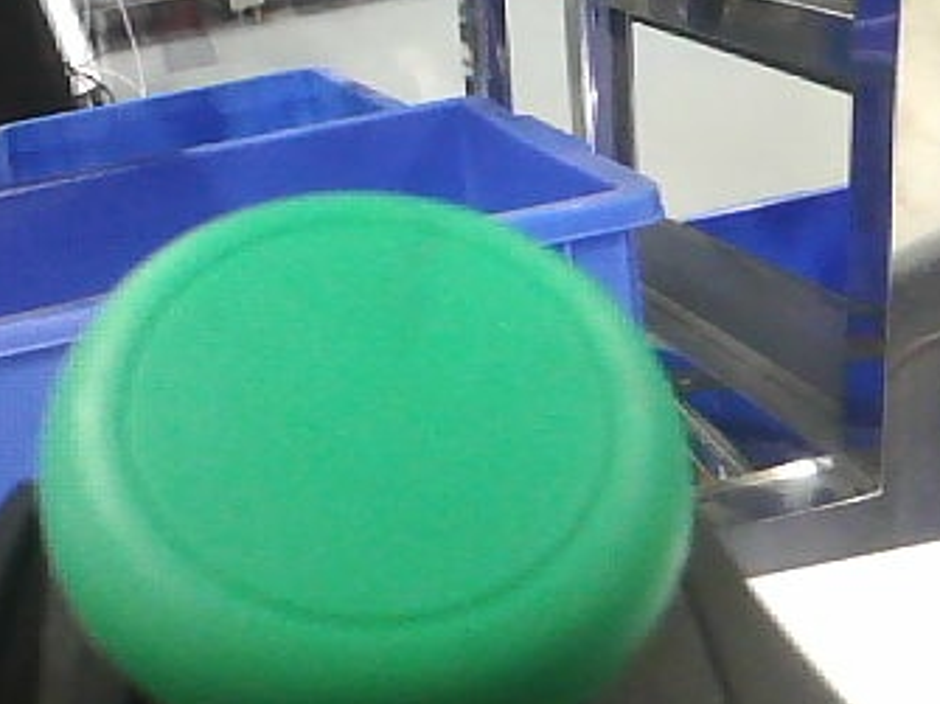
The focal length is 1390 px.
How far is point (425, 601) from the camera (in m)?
0.076
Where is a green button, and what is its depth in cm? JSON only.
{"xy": [366, 489], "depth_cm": 7.9}
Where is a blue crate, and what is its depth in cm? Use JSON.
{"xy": [85, 138], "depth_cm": 127.6}
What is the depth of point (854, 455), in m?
0.694
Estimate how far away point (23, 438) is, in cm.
57.8
